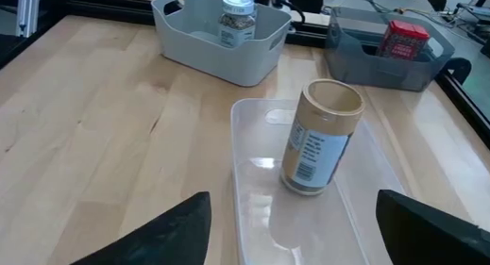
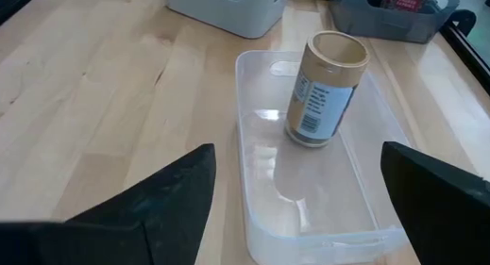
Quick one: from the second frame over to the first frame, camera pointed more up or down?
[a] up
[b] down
[a]
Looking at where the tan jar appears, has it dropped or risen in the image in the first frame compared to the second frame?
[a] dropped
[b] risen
[a]
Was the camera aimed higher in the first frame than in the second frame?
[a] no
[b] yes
[b]
